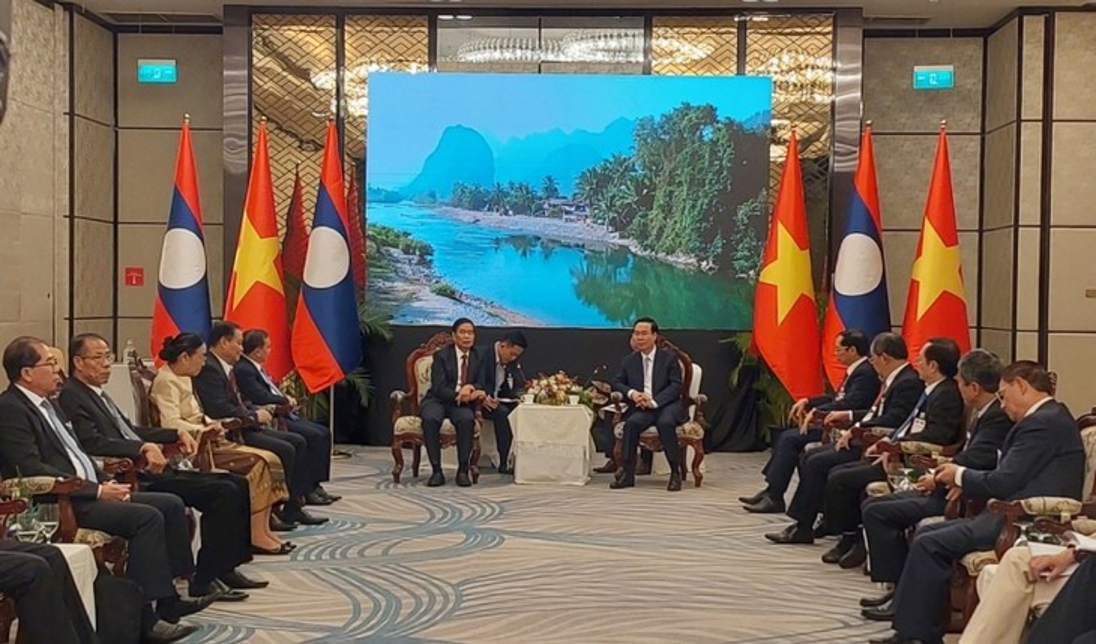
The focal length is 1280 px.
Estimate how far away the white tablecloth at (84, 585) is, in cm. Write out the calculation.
Edge pixels: (57, 543), (96, 623)
Actual size ≈ 31.8 cm
Apparent size = √((96 − 57)² + (623 − 543)²) = 89 px
Distance = focal length × actual size ÷ apparent size = 1280 × 31.8 ÷ 89 = 457.3 cm
